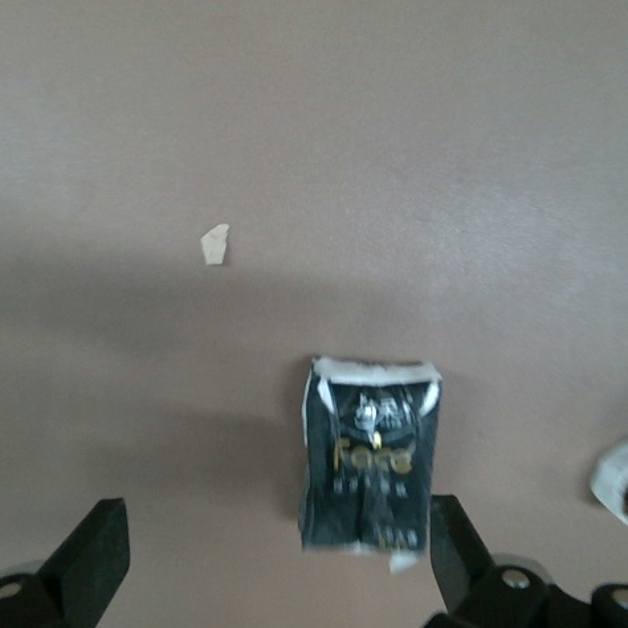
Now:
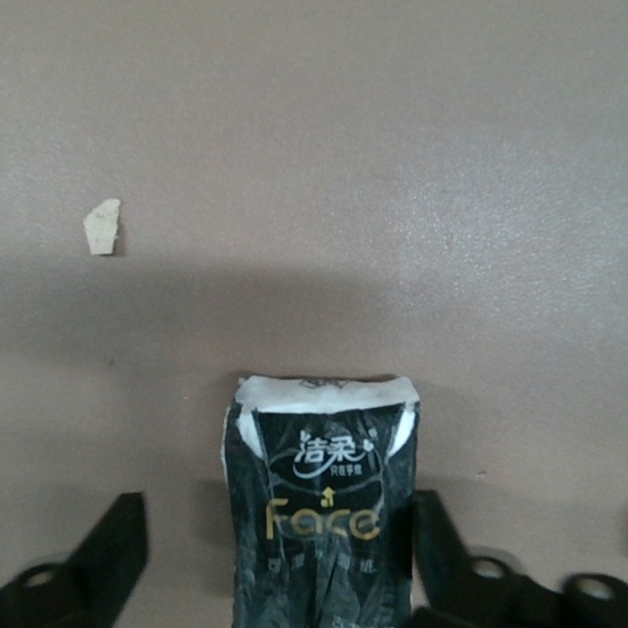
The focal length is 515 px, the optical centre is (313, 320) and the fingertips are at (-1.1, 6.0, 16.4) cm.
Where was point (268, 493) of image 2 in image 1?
[337, 437]
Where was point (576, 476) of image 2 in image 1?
[548, 441]
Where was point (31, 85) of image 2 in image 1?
[165, 137]
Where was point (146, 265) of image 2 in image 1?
[245, 274]
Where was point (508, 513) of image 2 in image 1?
[498, 467]
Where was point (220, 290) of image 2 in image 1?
[299, 295]
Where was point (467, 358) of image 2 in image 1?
[474, 352]
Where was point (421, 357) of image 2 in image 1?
[442, 350]
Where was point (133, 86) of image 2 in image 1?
[241, 143]
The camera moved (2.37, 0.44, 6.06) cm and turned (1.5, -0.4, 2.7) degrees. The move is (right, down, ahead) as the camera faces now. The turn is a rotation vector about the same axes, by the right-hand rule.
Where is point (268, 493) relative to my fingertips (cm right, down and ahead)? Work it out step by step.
Match in image 1: (337, 437)
Lens distortion: small
With the camera's turn undone = (337, 437) rotated by (-1.5, 0.4, -2.7) degrees = (347, 450)
Parallax in x = 347 - 268 = 79 px
Pixels from centre = 347 - 313 = 34 px
Depth = (focal length * move right - pixels from centre * move ahead) / parallax = (515 * 2.37 - 34 * 6.06) / 79 = (1220.55 - 206.04) / 79 = 1014.51 / 79 = 12.8 cm
Right of the camera = (x - centre x) * depth / focal length = (268 - 313) * 12.8 / 515 = -1.1 cm
Down from the camera = (y - centre y) * depth / focal length = (493 - 320) * 12.8 / 515 = 4.3 cm
From the fingertips = (right, down, depth) - fingertips = (-1.1, 4.3, 12.8) - (-1.1, 6.0, 16.4) = (0.0, -1.7, -3.6) cm
If I closed now, would that point be between the fingertips? no
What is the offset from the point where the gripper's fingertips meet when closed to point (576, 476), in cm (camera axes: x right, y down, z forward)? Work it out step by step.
Match in image 1: (548, 441)
Lens distortion: small
With the camera's turn undone = (548, 441) rotated by (-1.5, 0.4, -2.7) degrees = (560, 444)
Parallax in y = 444 - 476 = -32 px
Pixels from centre = 444 - 320 = 124 px
Depth = (focal length * move down - pixels from centre * move ahead) / parallax = (515 * 0.44 - 124 * 6.06) / (-32) = (226.6 - 751.44) / (-32) = -524.84 / (-32) = 16.4 cm
Right of the camera = (x - centre x) * depth / focal length = (576 - 313) * 16.4 / 515 = 8.4 cm
Down from the camera = (y - centre y) * depth / focal length = (476 - 320) * 16.4 / 515 = 5.0 cm
From the fingertips = (right, down, depth) - fingertips = (8.4, 5.0, 16.4) - (-1.1, 6.0, 16.4) = (9.5, -1.0, 0.0) cm
If I closed now, would that point be between the fingertips? no
